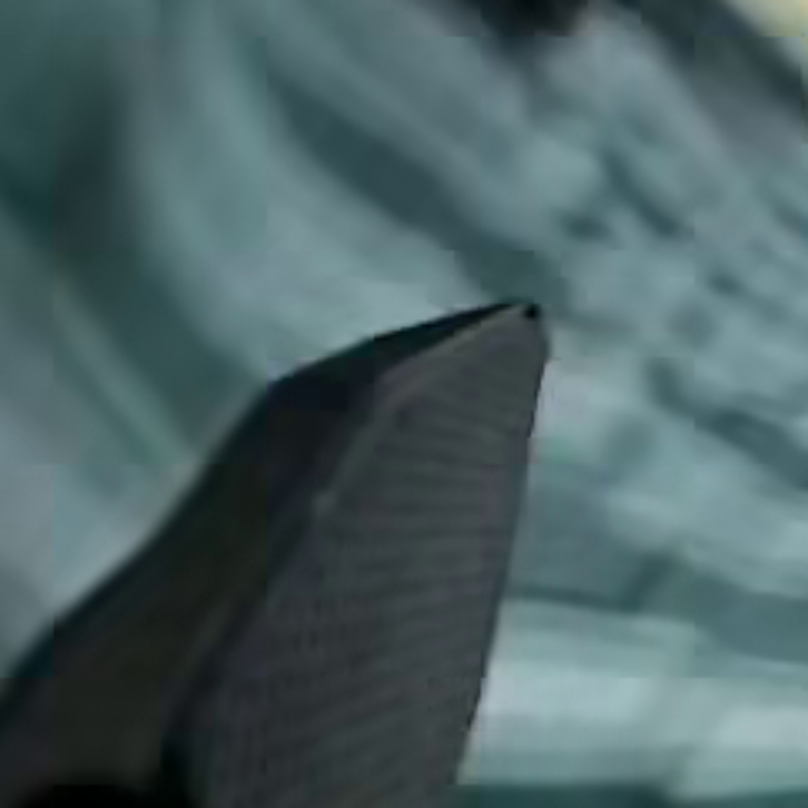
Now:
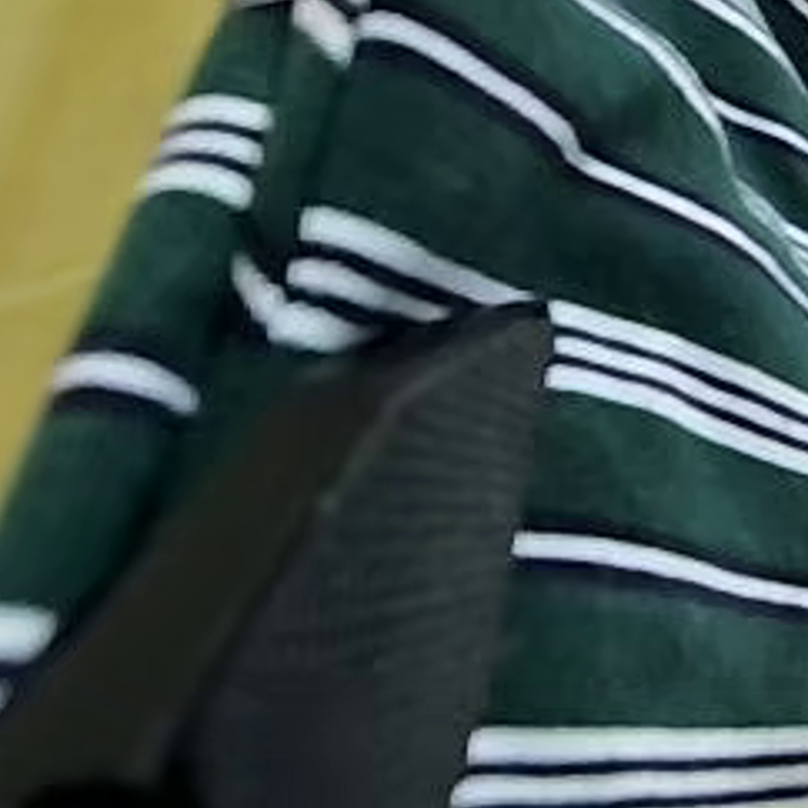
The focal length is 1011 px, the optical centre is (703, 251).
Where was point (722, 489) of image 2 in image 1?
hidden
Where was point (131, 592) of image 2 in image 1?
on the gripper
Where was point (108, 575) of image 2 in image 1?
on the gripper
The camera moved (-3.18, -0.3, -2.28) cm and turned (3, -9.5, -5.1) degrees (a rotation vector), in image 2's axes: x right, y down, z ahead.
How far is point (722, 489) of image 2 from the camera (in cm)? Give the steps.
Match in image 1: hidden, so can't triangulate
Depth by eye ≈ 13.6 cm
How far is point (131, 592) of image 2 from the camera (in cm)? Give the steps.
Match in image 1: it moves with the camera, so can't triangulate
Depth by eye ≈ 6.1 cm
